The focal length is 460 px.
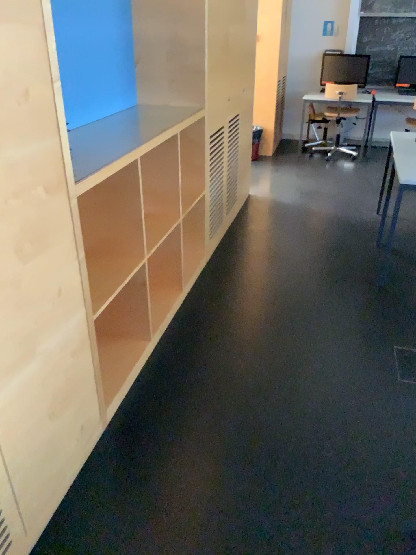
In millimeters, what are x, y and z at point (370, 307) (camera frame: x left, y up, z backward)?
(-1003, -223, -2840)

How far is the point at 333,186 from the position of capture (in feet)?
16.3

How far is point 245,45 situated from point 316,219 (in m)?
1.57

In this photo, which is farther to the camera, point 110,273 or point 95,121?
point 95,121

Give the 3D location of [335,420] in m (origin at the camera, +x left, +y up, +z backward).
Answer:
(-0.56, -0.65, -2.02)

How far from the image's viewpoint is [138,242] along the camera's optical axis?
2357 millimetres

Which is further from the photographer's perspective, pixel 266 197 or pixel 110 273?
pixel 266 197

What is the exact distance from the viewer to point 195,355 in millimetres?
2430

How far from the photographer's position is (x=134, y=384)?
2225 millimetres

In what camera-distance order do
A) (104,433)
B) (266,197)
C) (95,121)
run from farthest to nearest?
(266,197) > (95,121) > (104,433)

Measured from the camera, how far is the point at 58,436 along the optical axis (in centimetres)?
161

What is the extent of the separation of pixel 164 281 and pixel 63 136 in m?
1.49

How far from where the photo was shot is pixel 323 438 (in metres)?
1.94

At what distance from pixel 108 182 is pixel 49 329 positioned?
2.72 feet

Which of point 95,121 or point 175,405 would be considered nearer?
point 175,405

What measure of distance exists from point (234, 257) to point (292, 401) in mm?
1500

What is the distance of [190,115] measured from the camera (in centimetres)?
290

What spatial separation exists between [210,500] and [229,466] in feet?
0.55

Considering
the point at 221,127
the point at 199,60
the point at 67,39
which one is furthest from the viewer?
the point at 221,127

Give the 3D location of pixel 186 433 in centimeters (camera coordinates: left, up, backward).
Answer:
(9, -69, -196)

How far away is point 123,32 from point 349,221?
244cm

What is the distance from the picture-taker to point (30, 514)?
4.91 feet

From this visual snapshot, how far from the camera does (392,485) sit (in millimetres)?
1750
